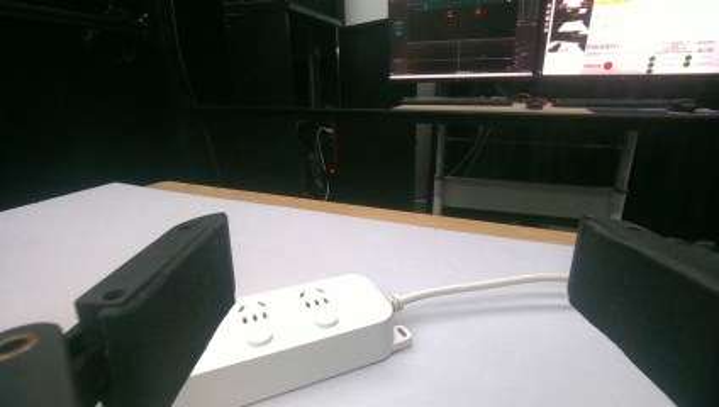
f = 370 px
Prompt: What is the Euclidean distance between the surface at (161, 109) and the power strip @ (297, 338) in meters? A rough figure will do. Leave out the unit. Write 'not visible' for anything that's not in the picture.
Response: 1.6

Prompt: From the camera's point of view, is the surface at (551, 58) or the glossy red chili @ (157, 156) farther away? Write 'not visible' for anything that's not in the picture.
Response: not visible

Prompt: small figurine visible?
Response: no

